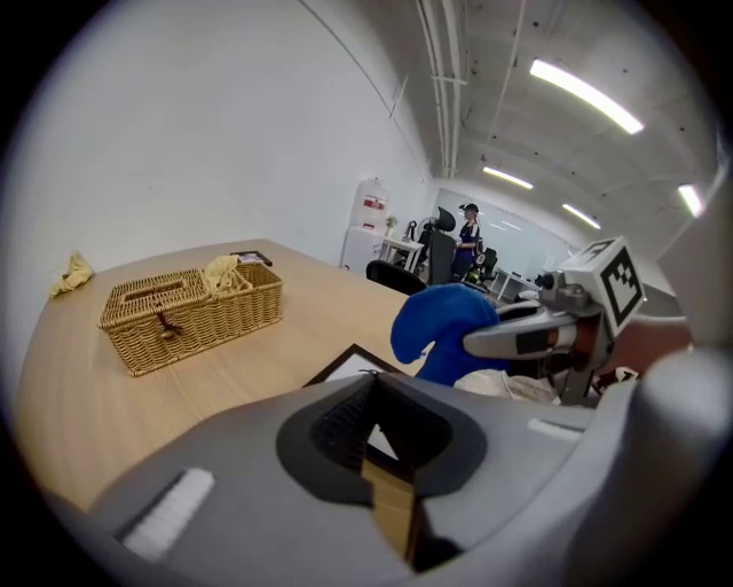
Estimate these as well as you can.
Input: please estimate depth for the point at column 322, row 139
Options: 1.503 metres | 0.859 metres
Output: 0.859 metres
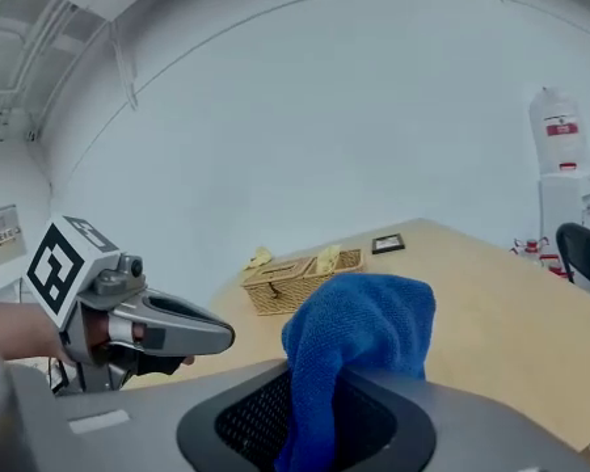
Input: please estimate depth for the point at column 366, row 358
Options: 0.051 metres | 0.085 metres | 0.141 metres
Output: 0.085 metres
